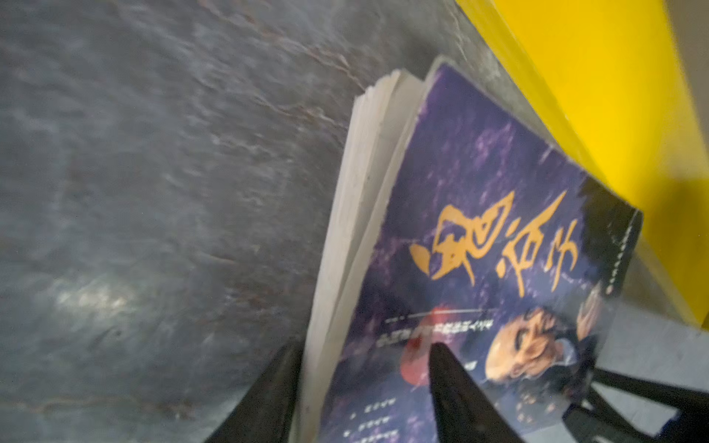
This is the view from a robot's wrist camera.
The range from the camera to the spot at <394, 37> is 9.7 centimetres.
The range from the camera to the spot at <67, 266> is 6.7 centimetres.
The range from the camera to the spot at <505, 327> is 12.6 centimetres.
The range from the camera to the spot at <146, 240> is 7.4 centimetres.
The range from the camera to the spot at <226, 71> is 7.6 centimetres.
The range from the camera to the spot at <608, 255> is 16.1 centimetres.
